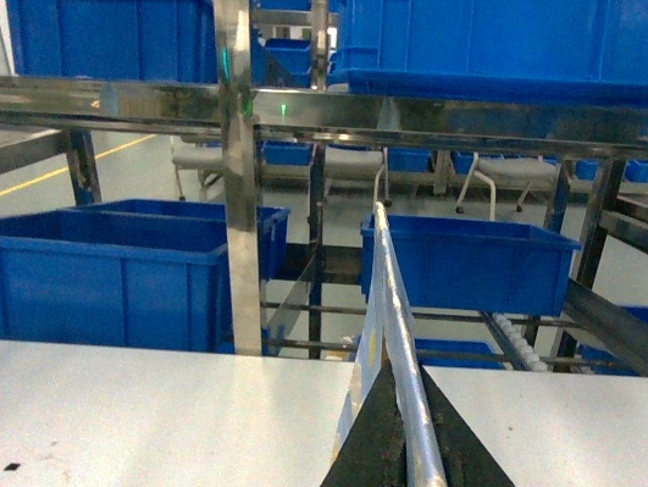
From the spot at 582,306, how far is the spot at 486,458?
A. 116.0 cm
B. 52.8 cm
A. 116.0 cm

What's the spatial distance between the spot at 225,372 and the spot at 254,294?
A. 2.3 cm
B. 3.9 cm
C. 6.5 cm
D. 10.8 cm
D. 10.8 cm

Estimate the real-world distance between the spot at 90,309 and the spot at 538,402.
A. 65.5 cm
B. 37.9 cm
A. 65.5 cm

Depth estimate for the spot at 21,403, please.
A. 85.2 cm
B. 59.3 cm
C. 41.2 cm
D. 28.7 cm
B. 59.3 cm

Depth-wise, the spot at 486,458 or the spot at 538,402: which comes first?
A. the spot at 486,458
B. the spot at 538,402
A. the spot at 486,458

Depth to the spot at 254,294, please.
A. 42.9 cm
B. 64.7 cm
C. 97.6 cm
B. 64.7 cm

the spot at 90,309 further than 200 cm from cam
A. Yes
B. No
B. No

